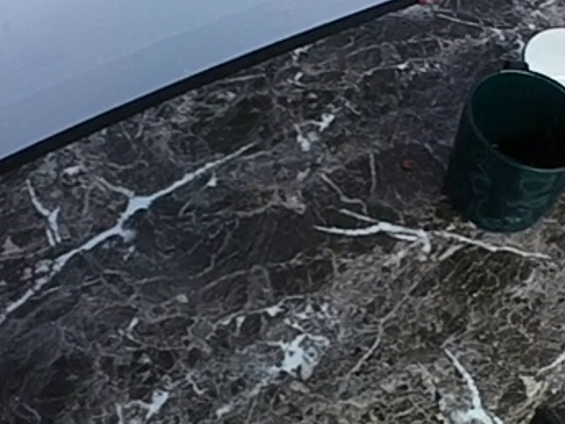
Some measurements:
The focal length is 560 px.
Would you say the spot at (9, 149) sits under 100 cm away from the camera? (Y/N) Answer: Y
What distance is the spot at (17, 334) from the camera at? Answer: approx. 35.3 cm
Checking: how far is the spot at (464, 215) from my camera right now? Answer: approx. 39.2 cm
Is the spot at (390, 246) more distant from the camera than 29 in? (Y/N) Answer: N
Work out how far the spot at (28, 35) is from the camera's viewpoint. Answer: approx. 38.0 cm
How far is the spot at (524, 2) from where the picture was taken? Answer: approx. 53.2 cm
